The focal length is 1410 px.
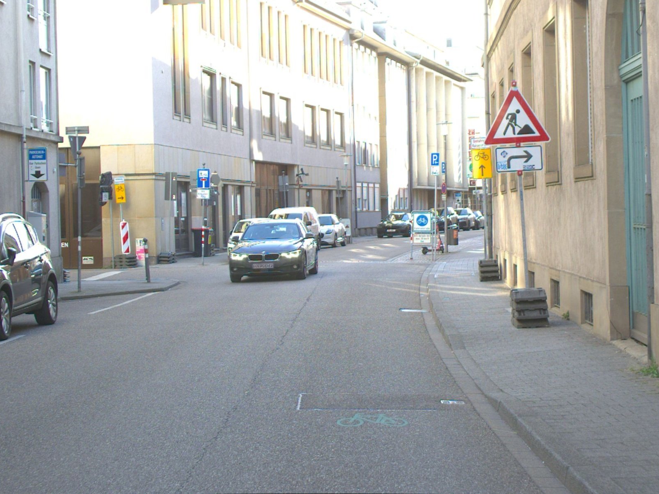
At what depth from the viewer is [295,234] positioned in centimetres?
3620

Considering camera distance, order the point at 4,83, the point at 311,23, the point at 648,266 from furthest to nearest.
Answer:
the point at 311,23, the point at 4,83, the point at 648,266

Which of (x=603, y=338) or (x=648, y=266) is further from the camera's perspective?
(x=603, y=338)

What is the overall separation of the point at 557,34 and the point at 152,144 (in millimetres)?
28425

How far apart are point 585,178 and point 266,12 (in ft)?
151

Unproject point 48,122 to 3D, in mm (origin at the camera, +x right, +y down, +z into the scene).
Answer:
(-6683, -2932, 33464)

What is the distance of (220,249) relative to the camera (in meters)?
51.7

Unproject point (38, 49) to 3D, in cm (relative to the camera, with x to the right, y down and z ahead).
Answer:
(-667, -450, 3222)

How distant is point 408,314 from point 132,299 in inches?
290

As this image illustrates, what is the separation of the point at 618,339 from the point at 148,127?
33506 millimetres

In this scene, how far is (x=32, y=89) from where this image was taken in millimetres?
31813

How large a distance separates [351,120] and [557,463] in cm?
7091

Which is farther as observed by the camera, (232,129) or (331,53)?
(331,53)

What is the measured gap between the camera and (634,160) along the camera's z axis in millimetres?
14964

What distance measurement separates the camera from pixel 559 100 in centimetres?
2014

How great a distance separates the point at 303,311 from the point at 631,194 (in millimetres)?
8382

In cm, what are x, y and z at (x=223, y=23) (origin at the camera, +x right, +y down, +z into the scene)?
(-417, -874, 5546)

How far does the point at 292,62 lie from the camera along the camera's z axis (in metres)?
66.6

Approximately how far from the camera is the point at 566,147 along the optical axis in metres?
20.2

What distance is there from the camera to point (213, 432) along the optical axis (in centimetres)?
993

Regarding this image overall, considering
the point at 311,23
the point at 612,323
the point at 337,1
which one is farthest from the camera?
the point at 337,1

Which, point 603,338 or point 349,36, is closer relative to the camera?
point 603,338

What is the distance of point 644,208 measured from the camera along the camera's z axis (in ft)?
48.9
